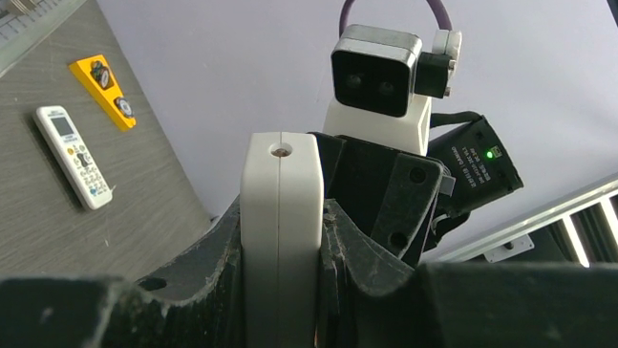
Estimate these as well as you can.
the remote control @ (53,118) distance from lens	47 centimeters
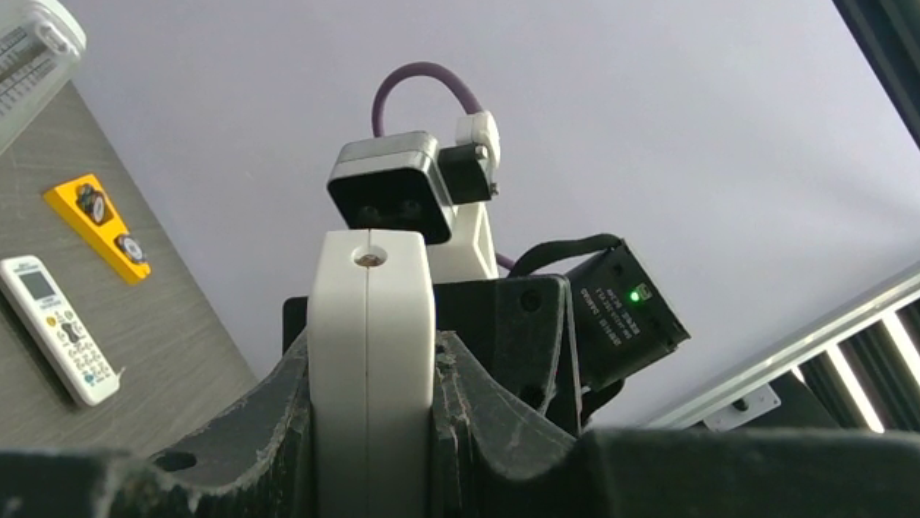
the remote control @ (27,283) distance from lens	49 centimeters
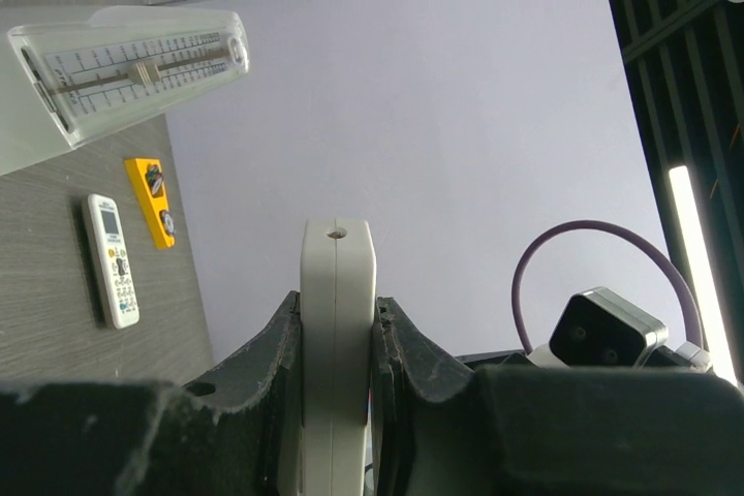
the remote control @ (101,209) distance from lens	43 centimeters
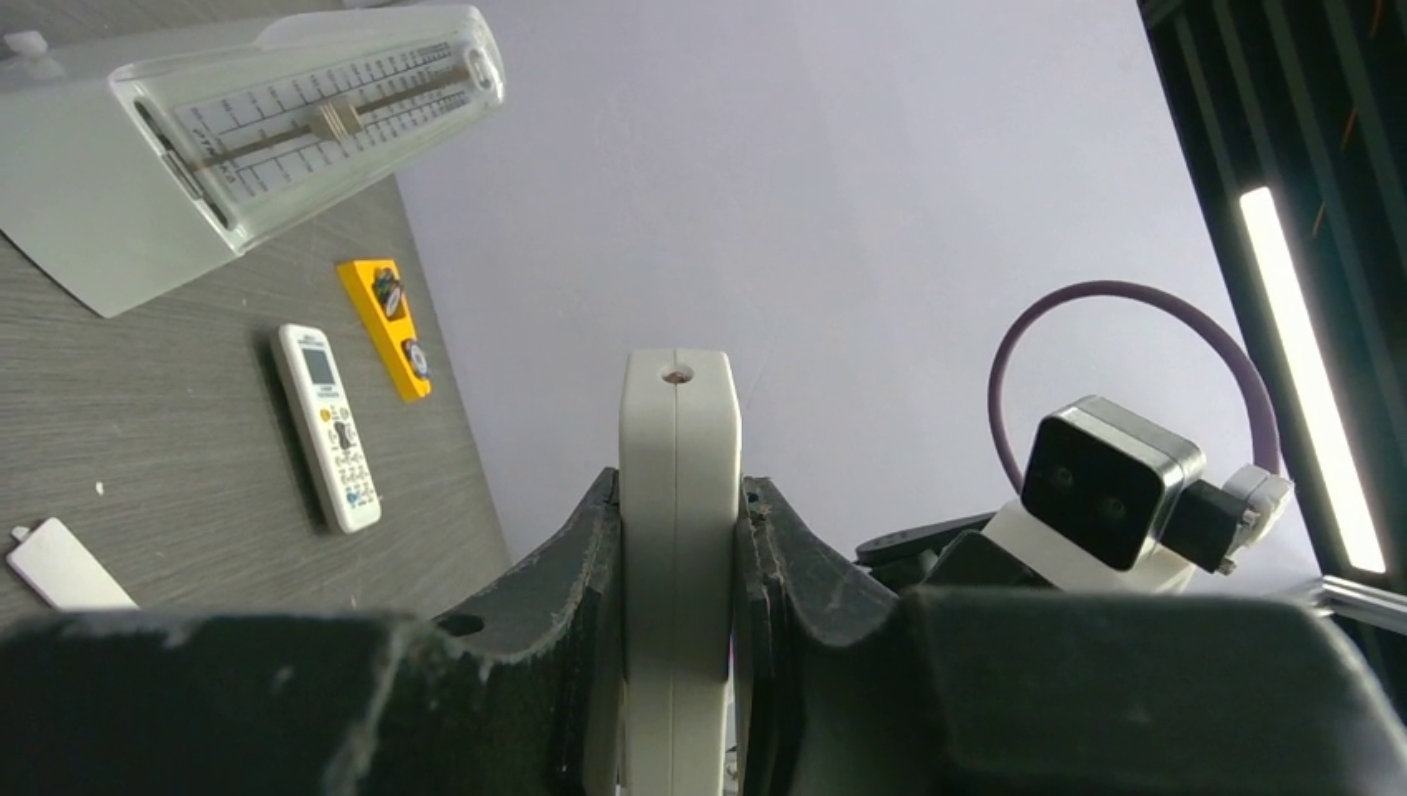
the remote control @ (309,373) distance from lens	43 centimeters
